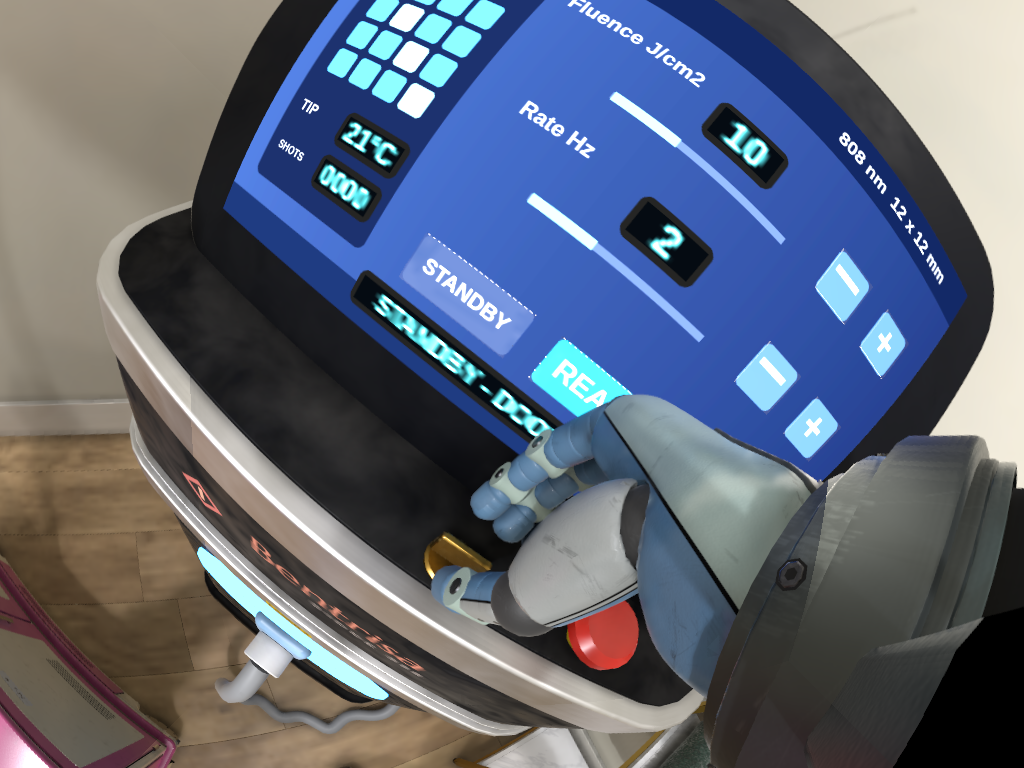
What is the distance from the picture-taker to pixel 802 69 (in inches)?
3.92

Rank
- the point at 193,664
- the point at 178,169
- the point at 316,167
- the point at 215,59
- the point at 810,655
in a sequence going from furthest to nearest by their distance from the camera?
the point at 193,664 → the point at 178,169 → the point at 215,59 → the point at 316,167 → the point at 810,655

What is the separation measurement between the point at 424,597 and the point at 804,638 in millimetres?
151

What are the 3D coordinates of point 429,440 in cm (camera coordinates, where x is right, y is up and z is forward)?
(-3.8, -2.6, 18.7)

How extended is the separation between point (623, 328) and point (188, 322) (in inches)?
7.93

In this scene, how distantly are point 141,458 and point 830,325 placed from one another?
46.0 centimetres

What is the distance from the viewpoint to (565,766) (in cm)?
75.2

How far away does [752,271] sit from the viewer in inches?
5.24

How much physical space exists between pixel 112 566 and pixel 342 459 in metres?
1.08

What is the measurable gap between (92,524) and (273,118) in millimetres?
1163

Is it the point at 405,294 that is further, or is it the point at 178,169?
the point at 178,169

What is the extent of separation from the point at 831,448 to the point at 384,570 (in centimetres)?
20.3

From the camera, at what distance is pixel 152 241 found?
0.16 metres

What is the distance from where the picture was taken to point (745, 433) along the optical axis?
15.4cm

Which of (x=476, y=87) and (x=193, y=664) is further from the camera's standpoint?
(x=193, y=664)

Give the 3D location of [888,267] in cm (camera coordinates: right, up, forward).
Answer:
(15.9, 4.9, 11.6)

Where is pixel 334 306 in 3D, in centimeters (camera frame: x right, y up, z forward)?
(-8.2, 3.6, 17.4)

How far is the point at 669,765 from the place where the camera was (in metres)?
0.43

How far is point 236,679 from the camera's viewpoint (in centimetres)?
31.9

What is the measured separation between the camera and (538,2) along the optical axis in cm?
11.3

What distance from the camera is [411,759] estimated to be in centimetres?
70.3

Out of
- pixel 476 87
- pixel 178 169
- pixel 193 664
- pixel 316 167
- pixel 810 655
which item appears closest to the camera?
pixel 810 655

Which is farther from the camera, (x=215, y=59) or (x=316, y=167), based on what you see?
(x=215, y=59)
